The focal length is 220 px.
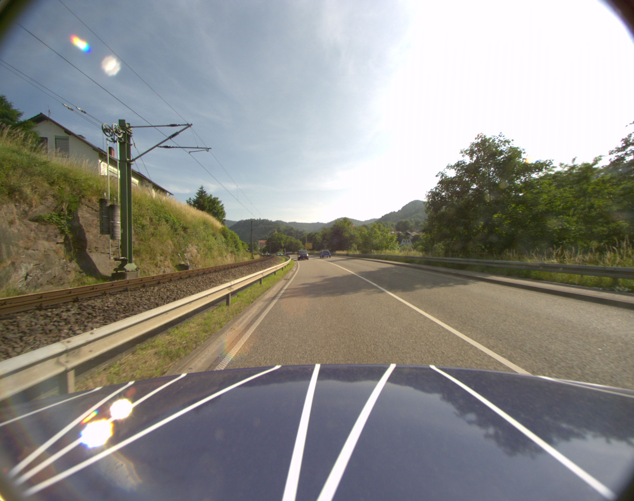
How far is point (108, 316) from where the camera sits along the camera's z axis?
4.45 metres

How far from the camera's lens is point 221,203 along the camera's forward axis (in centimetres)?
5070

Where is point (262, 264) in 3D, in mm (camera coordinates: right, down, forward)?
(-4938, 1026, 19832)

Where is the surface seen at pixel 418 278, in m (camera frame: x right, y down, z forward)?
(4.85, 1.25, 10.82)

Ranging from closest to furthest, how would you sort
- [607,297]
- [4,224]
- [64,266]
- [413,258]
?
1. [607,297]
2. [4,224]
3. [64,266]
4. [413,258]

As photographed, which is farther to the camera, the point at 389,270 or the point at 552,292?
the point at 389,270

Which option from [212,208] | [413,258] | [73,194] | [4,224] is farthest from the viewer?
[212,208]

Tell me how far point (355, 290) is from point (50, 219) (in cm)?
1220

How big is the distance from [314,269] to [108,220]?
14.0 m

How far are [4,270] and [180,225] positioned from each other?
36.7 feet

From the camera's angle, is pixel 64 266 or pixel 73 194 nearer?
pixel 64 266

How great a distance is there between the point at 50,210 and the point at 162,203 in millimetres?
10661

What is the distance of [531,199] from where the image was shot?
48.6 ft

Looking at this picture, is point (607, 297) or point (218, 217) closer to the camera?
point (607, 297)

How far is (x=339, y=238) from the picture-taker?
189 feet

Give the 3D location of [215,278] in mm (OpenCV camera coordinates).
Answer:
(-4503, 1129, 9724)

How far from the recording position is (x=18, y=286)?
741 centimetres

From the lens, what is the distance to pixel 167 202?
1771cm

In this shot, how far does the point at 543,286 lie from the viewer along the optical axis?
7.37 meters

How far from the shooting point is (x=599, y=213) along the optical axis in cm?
1846

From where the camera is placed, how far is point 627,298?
558 cm

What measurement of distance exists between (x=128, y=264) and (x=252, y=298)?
7.79m

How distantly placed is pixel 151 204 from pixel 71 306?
47.7 ft
